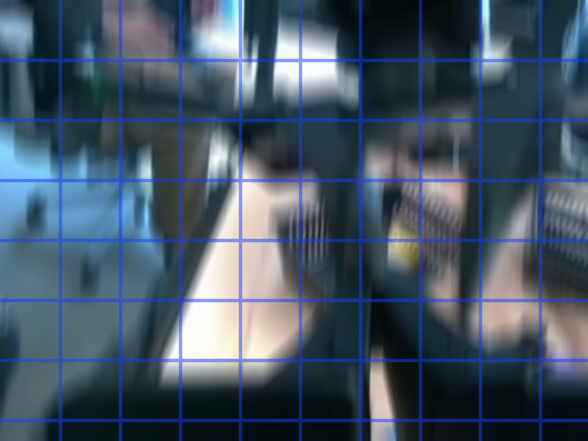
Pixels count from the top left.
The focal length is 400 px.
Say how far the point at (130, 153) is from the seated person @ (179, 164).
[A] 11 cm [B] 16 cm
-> [B] 16 cm
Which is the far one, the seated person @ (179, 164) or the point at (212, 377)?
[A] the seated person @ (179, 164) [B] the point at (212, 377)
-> [A] the seated person @ (179, 164)
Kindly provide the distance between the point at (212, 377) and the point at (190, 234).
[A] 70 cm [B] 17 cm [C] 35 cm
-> [C] 35 cm
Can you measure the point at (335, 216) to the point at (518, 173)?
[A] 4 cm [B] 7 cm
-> [B] 7 cm
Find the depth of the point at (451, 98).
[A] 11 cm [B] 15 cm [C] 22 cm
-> [B] 15 cm
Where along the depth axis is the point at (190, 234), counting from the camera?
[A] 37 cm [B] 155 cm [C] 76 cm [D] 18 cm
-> [A] 37 cm
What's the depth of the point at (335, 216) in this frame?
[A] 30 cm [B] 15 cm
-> [B] 15 cm
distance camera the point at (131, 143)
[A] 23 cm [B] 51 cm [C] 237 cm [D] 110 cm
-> [D] 110 cm
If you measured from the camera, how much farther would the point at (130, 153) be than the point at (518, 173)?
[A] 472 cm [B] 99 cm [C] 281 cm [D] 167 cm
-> [B] 99 cm
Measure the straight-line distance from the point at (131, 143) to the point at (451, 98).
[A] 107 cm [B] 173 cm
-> [A] 107 cm
